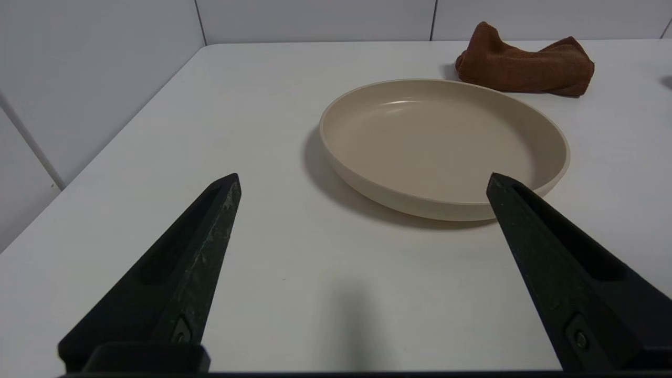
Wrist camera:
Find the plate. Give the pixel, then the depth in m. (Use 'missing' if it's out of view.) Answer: (443, 141), 0.334 m
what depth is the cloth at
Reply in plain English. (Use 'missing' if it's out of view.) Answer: From the viewpoint of this photo, the cloth is 0.401 m away.
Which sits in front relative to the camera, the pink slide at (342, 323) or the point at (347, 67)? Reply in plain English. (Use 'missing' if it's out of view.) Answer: missing
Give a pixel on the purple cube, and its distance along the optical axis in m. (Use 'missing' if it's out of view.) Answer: missing
